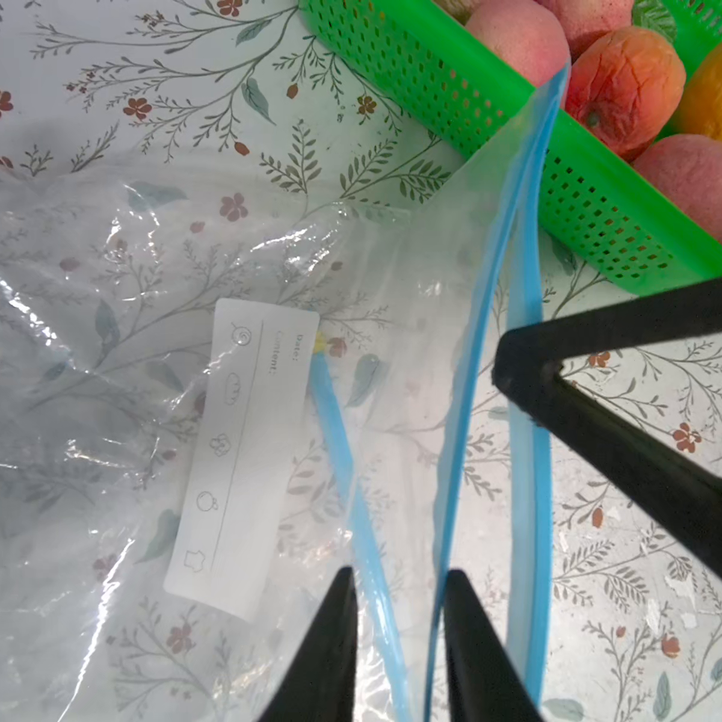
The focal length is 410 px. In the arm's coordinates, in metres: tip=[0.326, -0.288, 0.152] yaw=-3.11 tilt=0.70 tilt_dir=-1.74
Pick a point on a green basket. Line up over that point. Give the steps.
Green basket: at (452, 93)
Going straight down, the gripper lands at: (365, 511)
Gap right in the image ≈ 0.039 m
Gap up in the image ≈ 0.203 m
Image right, in the arm's axes = (cos(yaw), sin(yaw)) = (cos(-3.11), sin(-3.11)) = (-1.000, -0.032)
Image up, in the arm's axes = (-sin(yaw), cos(yaw)) = (0.032, -1.000)
Move = gap right × image right + gap up × image up = 0.039 × (-1.000, -0.032) + 0.203 × (0.032, -1.000) = (-0.033, -0.204) m
New position = tip + move = (0.326, -0.288) + (-0.033, -0.204) = (0.293, -0.492) m
Distance to move = √((-0.033)² + (-0.204)²) = 0.207 m
Lined up before moving (within 0.02 m)? 0.207 ≥ 0.02, so no
